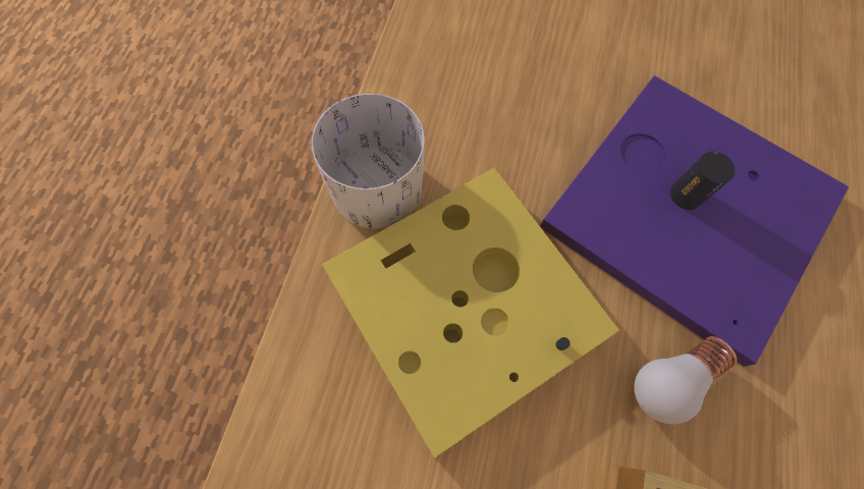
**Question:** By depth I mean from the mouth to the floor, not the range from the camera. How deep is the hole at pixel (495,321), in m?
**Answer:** roughly 0.006 m

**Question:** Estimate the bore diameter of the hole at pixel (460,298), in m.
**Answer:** roughly 0.013 m

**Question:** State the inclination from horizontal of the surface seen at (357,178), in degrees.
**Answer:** roughly 0 deg

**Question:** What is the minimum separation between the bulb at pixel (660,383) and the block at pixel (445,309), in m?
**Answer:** roughly 0.030 m

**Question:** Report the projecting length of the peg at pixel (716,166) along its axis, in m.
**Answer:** roughly 0.048 m

